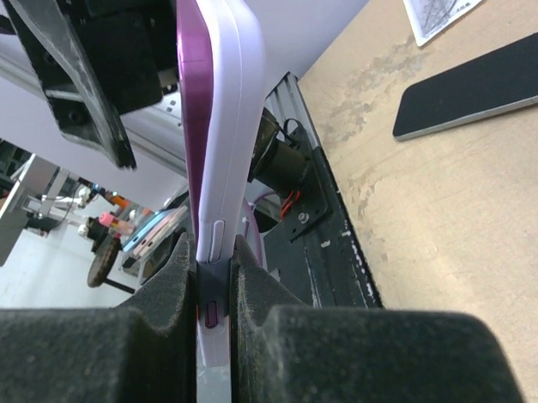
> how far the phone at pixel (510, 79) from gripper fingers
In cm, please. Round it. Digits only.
32
